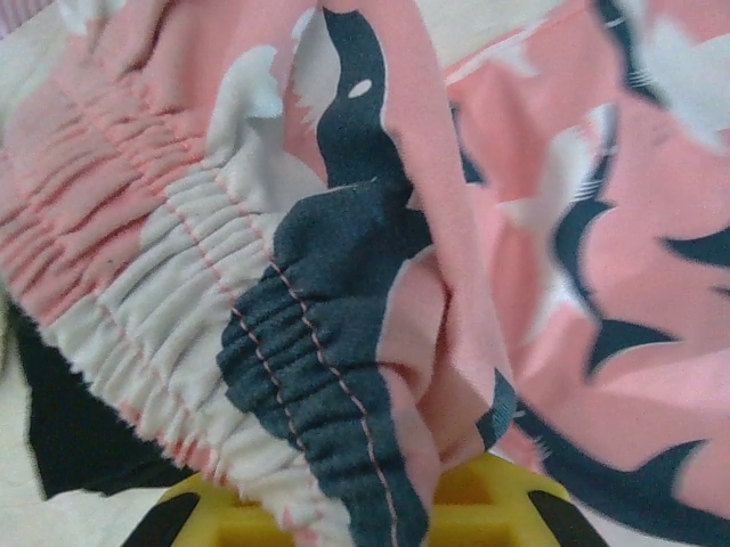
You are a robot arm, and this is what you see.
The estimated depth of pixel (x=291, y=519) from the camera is 2.3 inches.
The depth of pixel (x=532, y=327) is 9.9 inches.
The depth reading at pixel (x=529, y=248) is 10.1 inches.
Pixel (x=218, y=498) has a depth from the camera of 2.4 inches.
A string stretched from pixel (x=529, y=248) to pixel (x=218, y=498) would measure 9.1 inches.
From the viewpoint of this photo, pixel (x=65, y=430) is 13.1 inches away.
